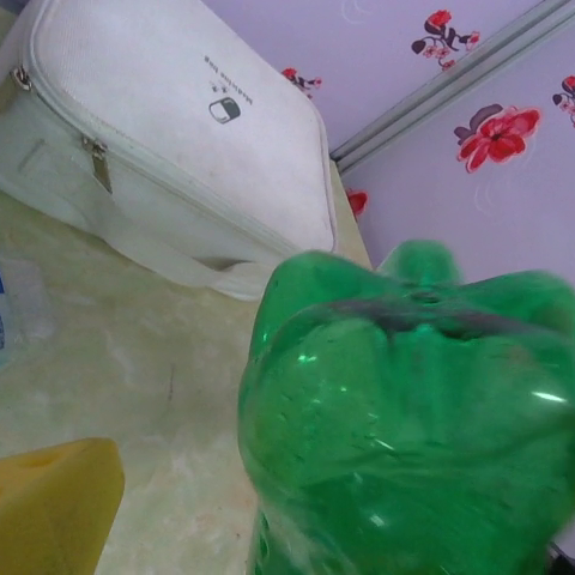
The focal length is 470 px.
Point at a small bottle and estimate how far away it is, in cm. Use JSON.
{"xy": [6, 302], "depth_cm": 21.5}
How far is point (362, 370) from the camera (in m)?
0.090
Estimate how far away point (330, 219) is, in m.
0.424
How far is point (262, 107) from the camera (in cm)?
41.3
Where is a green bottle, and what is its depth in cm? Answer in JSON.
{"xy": [422, 430], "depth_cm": 8.7}
